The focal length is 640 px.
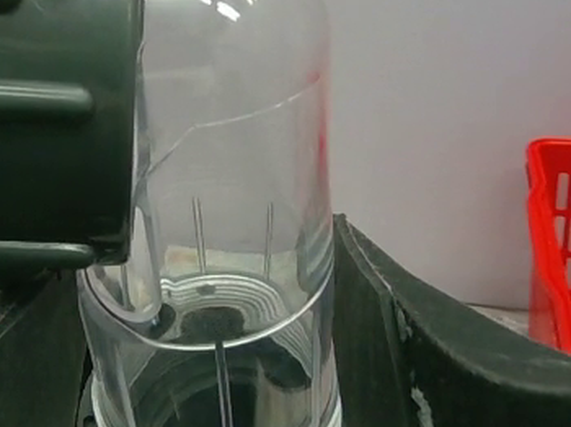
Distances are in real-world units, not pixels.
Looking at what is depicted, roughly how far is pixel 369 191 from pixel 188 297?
669 mm

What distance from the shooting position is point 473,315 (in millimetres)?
97

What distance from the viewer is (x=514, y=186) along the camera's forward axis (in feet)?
2.399

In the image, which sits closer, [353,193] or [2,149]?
[2,149]

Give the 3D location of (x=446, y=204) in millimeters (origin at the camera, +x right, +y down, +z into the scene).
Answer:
(184, -12, 766)

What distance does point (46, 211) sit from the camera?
0.297 ft

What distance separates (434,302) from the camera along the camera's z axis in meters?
0.100

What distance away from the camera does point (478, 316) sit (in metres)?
0.096

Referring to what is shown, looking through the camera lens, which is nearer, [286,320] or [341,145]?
[286,320]

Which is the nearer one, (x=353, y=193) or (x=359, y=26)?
(x=359, y=26)

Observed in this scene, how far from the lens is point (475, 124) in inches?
27.57

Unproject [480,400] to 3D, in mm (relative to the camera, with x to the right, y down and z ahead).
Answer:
(18, 18, 65)

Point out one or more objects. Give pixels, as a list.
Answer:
- clear elbow (230,163)
- dark grey ribbed ring (44,51)

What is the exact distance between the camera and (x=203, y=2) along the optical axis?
10.2 cm

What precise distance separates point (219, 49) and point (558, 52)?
0.612 meters

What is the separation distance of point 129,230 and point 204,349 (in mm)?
41

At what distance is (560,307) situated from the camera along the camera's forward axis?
48.4cm

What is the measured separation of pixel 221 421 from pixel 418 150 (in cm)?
63.3
